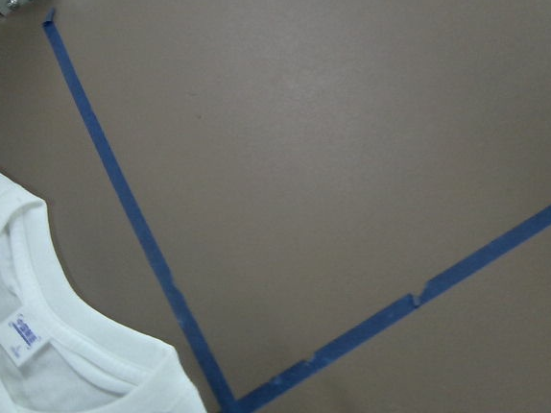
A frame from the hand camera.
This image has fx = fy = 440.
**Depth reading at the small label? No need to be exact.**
28 cm

